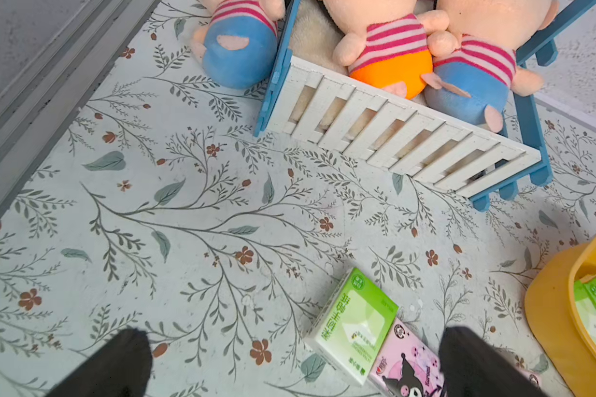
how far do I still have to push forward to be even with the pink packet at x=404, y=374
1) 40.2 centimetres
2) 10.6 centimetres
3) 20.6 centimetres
2
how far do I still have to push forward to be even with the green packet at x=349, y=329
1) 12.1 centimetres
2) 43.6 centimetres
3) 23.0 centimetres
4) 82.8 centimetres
1
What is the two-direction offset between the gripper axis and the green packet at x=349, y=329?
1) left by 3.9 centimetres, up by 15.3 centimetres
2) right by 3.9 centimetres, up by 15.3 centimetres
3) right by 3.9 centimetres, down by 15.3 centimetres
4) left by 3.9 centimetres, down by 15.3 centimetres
3
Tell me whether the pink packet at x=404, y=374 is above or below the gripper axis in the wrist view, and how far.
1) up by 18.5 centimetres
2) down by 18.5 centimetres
2
